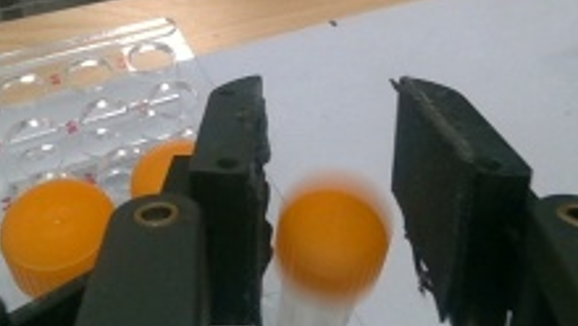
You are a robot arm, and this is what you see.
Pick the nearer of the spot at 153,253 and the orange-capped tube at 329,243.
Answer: the spot at 153,253
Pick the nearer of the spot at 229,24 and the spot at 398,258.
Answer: the spot at 398,258
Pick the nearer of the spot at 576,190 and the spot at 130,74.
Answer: the spot at 130,74
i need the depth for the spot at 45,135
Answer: approximately 18.6 centimeters
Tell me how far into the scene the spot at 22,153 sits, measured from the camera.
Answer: approximately 18.2 centimeters
